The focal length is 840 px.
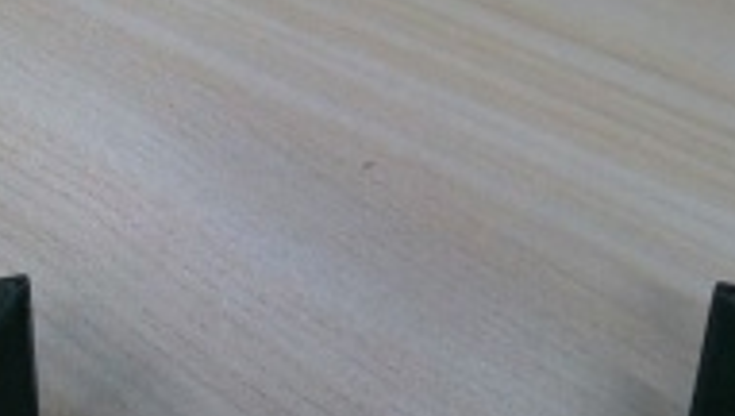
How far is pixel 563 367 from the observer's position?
0.366ft

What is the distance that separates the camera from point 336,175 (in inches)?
4.91

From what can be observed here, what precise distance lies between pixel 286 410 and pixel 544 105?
0.063 meters

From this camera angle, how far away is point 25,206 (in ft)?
0.384

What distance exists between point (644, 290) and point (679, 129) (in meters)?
0.030

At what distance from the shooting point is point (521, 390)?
10.9cm

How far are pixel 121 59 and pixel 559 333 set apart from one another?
0.079m

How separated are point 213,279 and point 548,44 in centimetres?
6.8

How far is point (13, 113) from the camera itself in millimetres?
126

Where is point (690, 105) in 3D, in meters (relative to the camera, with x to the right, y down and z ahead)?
(0.050, -0.016, 0.137)

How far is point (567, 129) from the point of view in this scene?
132 millimetres

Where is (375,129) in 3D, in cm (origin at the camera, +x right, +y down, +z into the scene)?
(0.1, -1.2, 13.0)

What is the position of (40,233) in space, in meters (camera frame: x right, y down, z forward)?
(-0.047, 0.004, 0.115)

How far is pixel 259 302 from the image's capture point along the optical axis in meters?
0.112

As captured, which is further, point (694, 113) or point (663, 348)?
point (694, 113)

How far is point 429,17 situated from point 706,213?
53 millimetres

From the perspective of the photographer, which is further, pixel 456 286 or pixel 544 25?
pixel 544 25

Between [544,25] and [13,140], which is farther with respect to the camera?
[544,25]

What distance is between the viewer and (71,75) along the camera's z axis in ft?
0.428

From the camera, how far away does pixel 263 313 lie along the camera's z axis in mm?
112

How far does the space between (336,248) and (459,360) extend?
2.3cm
